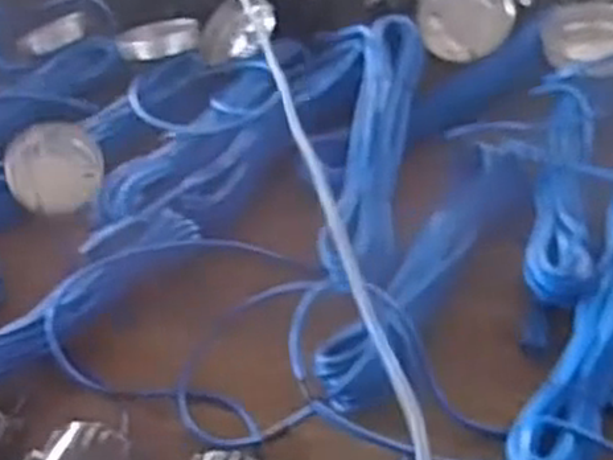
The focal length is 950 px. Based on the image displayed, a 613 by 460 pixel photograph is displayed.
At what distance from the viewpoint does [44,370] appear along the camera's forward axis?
0.86 metres

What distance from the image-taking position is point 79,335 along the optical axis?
88.8 cm

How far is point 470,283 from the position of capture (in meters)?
0.93

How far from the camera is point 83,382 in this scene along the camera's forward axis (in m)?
0.86

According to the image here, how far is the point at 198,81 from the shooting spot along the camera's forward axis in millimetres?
1143

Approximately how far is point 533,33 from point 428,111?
0.14 meters

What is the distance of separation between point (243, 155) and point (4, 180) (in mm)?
262

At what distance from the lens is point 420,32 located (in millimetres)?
1122

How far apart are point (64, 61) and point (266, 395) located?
564 millimetres

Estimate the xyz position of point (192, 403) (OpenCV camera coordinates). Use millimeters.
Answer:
(-107, 162, 872)

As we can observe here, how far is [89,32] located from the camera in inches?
49.07

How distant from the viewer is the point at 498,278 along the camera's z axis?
0.94 metres

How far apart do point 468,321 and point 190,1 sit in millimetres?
598

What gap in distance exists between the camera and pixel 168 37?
122.0 centimetres

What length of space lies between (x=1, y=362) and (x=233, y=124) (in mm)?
383

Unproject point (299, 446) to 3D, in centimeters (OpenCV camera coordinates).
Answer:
(-0.7, 19.4, 84.3)

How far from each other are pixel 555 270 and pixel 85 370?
0.45m

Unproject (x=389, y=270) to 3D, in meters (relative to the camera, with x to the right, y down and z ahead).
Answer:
(0.079, 0.040, 0.933)
